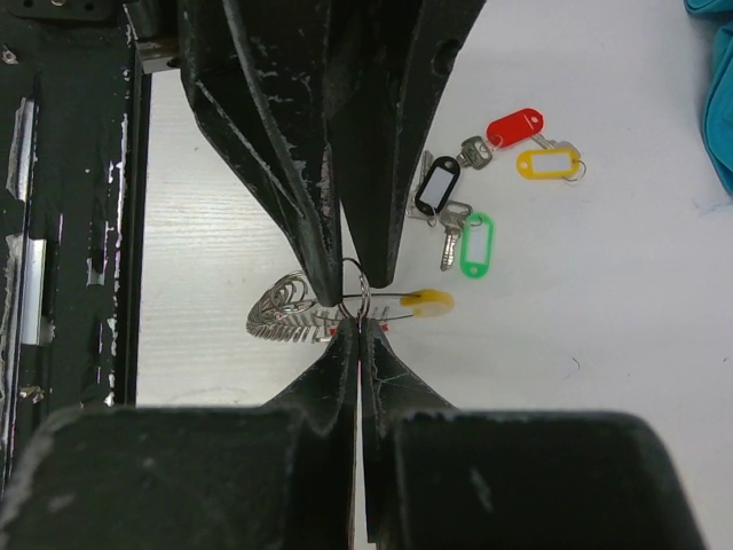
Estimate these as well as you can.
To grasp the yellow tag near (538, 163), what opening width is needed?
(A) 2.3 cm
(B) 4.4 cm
A
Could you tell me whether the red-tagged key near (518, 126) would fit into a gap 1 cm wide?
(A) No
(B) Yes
A
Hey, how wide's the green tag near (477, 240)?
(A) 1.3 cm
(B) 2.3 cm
B
